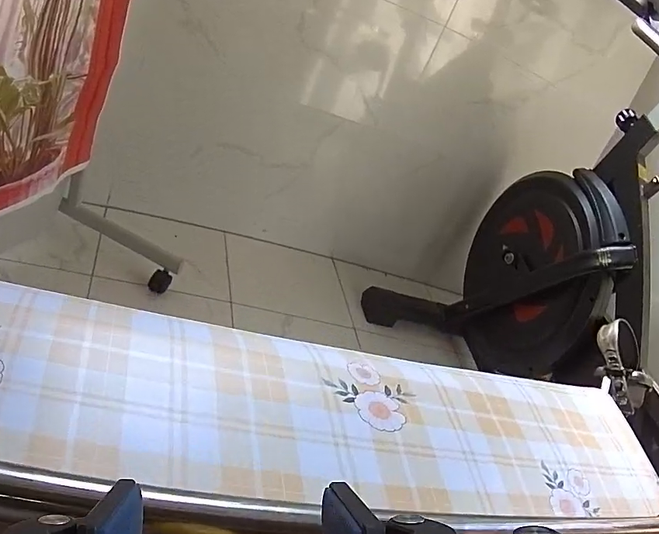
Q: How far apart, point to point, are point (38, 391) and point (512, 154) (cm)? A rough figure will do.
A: 142
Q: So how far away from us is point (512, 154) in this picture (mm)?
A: 1487
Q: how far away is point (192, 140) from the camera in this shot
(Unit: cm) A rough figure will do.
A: 127
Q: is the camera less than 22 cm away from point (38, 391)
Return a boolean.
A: False
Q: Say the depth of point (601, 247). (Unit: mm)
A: 1077
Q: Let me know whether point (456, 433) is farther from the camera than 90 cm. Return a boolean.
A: False
